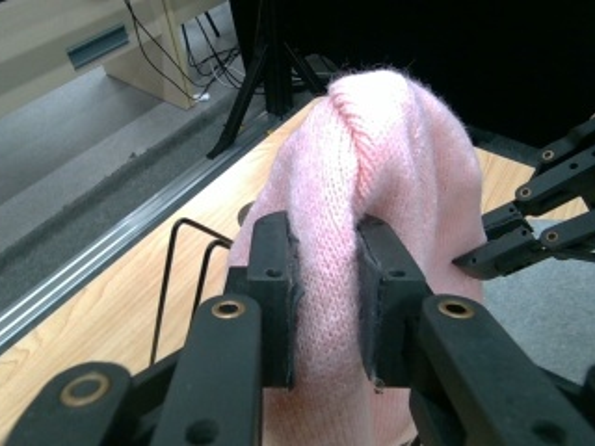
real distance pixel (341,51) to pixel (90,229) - 42 in
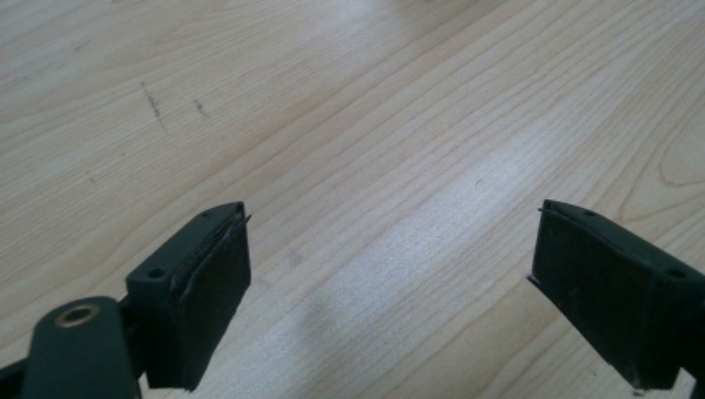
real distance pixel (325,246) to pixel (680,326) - 5 in
